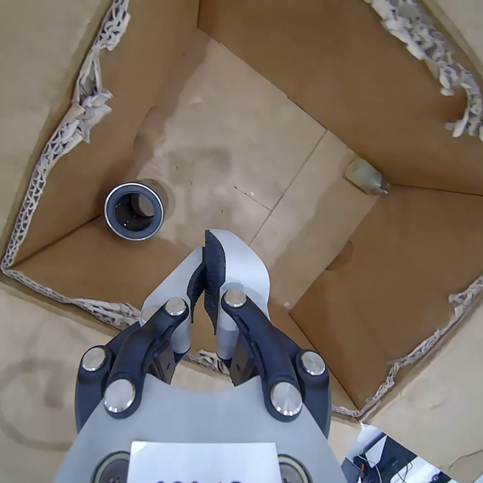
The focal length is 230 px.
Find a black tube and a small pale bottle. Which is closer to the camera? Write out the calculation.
Black tube: pixel (134, 216), depth ≈ 22.6 cm
Small pale bottle: pixel (364, 176), depth ≈ 25.3 cm
Compare the depths: 22.6 < 25.3
Closer: black tube
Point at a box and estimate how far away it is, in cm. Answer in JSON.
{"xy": [18, 94], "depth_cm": 8.7}
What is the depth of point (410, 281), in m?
0.203
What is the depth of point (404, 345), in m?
0.184
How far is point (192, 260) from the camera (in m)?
0.115
